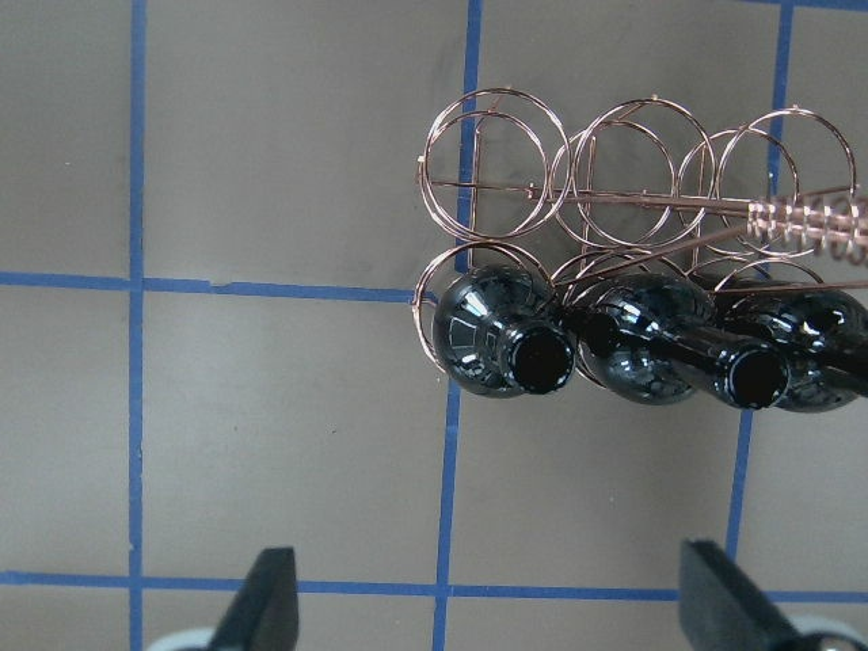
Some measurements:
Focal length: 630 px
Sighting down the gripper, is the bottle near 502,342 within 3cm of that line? no
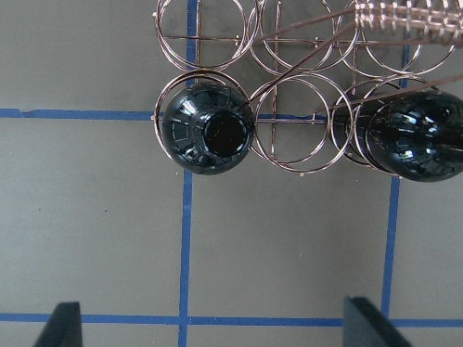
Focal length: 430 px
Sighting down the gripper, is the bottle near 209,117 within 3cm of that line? no
